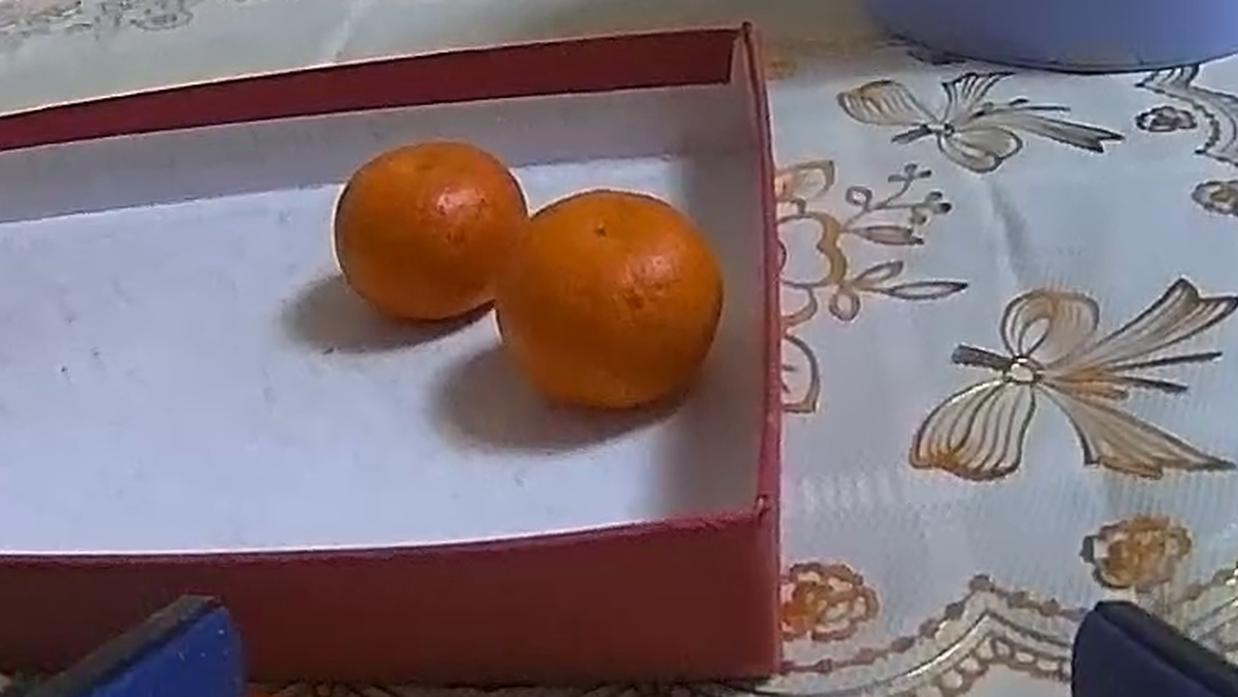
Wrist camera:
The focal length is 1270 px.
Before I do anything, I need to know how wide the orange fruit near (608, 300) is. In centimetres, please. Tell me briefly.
That'd be about 4.3 cm.
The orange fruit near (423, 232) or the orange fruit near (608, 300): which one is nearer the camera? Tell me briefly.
Looks like the orange fruit near (608, 300).
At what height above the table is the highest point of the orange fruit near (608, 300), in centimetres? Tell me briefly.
It reaches 3.6 cm.
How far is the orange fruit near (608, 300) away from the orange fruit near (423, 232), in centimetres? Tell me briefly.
That's roughly 5.8 cm.
